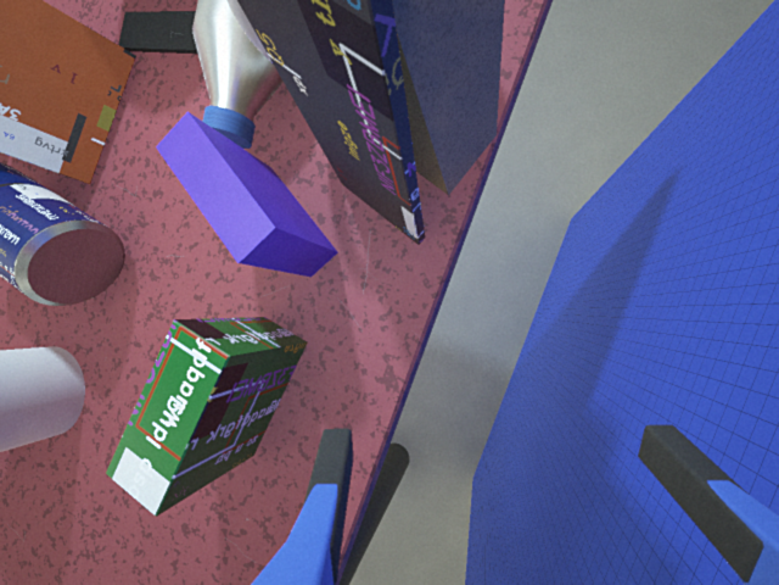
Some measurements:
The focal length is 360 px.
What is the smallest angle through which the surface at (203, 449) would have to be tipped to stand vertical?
0°.
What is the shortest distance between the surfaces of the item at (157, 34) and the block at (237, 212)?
0.11m.
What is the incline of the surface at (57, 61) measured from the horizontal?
57°.
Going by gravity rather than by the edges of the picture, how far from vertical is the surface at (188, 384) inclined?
90°.
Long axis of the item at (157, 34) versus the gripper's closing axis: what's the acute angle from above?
13°.
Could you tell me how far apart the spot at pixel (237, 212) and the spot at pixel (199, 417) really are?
0.10m.
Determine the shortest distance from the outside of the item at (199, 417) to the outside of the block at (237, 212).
0.04m.
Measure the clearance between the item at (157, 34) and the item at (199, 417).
0.21m.
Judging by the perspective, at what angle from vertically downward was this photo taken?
15°.
